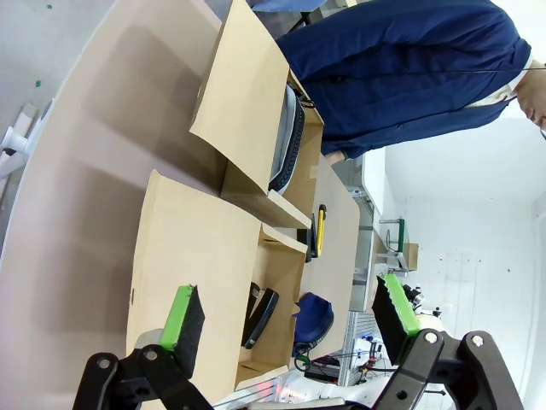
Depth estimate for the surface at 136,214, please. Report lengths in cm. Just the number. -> 34.3
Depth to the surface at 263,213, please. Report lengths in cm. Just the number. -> 53.9
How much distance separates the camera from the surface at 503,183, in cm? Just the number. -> 286.1
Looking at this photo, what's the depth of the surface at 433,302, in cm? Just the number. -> 308.3
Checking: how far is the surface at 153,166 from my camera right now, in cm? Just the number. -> 36.6
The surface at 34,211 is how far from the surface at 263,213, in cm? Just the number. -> 37.2
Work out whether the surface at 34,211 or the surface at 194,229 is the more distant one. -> surface at 194,229
